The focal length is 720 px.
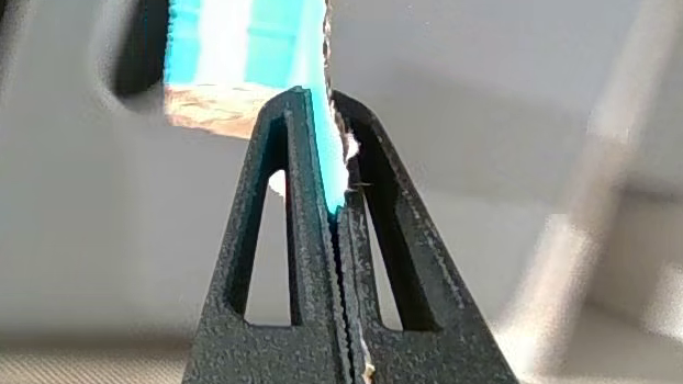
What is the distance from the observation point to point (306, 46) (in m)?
0.138

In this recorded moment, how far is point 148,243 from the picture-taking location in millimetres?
211

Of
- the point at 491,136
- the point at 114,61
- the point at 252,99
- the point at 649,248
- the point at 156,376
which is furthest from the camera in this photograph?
the point at 649,248

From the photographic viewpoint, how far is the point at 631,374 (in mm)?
535

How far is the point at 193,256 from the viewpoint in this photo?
0.226m

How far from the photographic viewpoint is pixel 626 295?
0.768 meters

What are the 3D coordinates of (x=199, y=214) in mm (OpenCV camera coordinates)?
(-45, 7, 221)

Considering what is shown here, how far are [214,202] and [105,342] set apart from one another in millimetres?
54

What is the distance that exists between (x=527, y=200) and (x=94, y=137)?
22.0cm

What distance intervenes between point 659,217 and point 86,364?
2.195 feet

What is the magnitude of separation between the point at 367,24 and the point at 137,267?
0.361 feet

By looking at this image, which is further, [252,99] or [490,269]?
[490,269]

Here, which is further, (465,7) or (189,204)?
(465,7)

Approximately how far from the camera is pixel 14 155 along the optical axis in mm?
176

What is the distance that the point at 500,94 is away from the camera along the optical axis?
306 mm

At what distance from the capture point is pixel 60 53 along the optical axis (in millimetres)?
175

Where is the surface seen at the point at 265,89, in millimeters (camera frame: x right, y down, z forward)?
(-16, -22, 149)
